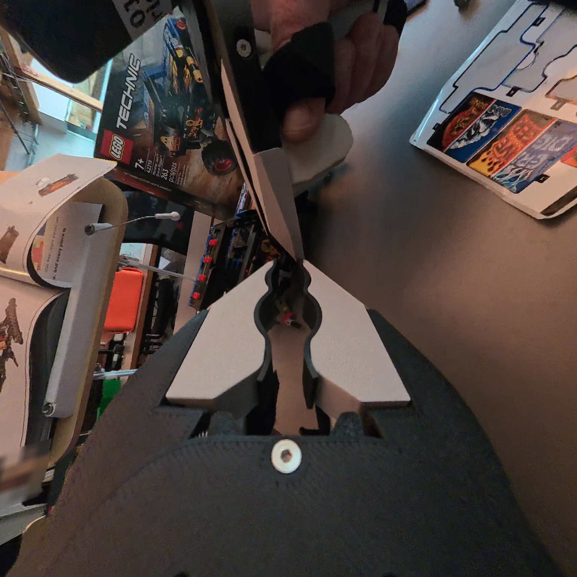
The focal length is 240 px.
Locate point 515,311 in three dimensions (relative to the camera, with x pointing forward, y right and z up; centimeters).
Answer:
(11.3, 10.6, -1.1)

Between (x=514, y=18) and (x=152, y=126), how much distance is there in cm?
35.5

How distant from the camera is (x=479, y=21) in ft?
0.484

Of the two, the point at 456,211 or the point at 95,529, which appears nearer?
the point at 95,529

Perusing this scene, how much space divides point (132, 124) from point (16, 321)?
0.840 ft

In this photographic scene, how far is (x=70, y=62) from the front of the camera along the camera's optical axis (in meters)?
0.124

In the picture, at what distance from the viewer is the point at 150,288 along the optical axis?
1539mm

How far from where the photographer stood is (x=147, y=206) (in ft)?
3.641

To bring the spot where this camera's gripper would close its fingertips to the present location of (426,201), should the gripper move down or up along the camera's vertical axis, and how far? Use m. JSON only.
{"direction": "up", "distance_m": 0.040}

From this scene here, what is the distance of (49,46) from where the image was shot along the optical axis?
11.3cm

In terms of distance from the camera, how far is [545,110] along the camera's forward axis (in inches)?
4.56

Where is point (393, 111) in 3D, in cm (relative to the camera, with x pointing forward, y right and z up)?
(18.7, 8.1, 13.7)

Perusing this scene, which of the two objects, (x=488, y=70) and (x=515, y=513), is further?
(x=488, y=70)

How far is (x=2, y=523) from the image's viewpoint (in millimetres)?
2950

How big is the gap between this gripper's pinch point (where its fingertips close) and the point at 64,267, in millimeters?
290

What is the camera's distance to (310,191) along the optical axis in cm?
25.3

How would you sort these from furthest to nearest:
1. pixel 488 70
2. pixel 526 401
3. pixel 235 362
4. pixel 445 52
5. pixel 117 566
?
pixel 445 52 > pixel 488 70 > pixel 526 401 > pixel 235 362 > pixel 117 566

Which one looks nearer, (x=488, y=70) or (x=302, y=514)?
(x=302, y=514)

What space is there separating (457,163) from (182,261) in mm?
4024

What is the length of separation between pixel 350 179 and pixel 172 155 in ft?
0.847

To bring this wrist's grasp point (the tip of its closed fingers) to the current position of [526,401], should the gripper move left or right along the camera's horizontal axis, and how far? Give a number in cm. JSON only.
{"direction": "right", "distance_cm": 10.3}

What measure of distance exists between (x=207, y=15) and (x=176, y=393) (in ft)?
0.495

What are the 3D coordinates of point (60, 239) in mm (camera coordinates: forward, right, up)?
(287, -270, 59)

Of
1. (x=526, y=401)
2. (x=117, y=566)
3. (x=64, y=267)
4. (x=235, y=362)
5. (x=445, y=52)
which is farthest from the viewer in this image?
(x=64, y=267)

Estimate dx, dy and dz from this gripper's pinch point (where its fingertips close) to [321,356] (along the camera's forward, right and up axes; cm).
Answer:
(-7.6, 1.0, -3.7)

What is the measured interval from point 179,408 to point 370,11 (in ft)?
0.655

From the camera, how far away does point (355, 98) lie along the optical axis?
0.480 ft
